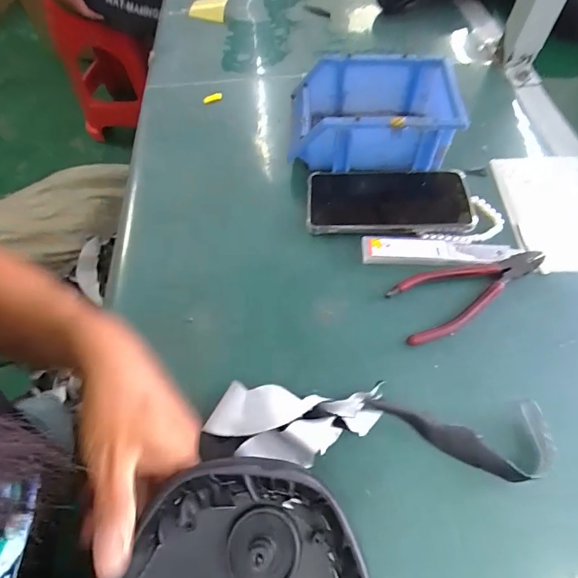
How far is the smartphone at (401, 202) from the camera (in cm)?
40.4
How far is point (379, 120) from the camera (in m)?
0.400
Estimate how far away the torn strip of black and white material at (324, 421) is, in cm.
28.3
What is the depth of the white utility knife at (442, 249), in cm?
37.4
